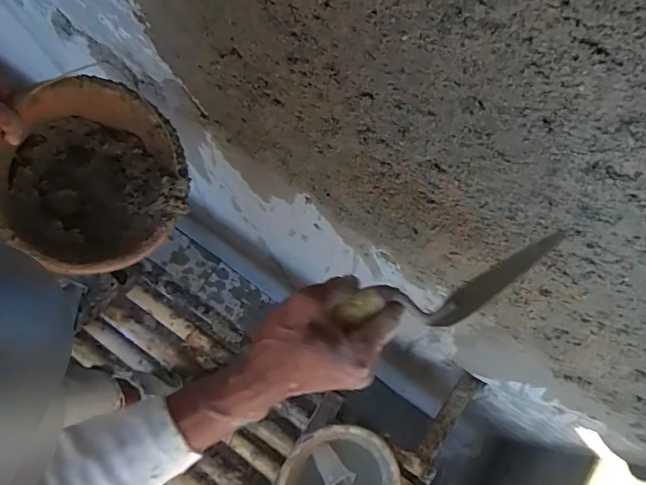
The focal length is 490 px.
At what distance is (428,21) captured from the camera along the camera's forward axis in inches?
14.42

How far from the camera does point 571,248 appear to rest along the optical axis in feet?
1.67

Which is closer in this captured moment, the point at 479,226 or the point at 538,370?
the point at 479,226

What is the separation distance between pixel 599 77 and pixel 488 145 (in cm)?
14.0

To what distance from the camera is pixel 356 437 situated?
3.590 ft

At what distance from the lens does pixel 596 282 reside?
0.52 metres

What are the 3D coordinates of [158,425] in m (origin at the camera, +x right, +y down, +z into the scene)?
(-0.132, 0.147, 0.392)

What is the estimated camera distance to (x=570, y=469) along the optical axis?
1538 mm

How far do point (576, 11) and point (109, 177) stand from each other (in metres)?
0.68

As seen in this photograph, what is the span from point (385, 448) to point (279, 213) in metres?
0.59

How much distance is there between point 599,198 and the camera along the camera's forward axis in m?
0.41

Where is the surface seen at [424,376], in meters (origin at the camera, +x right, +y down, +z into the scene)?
(0.398, 0.526, 1.920)

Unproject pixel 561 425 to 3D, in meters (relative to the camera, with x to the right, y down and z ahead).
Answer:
(0.533, 0.410, 1.095)

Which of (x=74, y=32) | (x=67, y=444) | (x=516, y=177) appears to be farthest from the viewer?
(x=74, y=32)

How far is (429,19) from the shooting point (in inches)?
14.31

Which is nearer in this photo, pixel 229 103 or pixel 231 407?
pixel 231 407

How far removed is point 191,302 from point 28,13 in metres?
0.84

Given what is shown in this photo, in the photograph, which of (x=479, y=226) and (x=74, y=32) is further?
(x=74, y=32)

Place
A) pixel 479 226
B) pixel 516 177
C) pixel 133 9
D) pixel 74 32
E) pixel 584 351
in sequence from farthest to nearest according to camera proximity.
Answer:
pixel 74 32 → pixel 133 9 → pixel 584 351 → pixel 479 226 → pixel 516 177

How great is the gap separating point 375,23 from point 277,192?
661 millimetres

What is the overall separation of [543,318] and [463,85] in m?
0.42

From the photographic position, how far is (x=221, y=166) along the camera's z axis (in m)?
1.18

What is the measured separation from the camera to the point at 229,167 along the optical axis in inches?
45.07
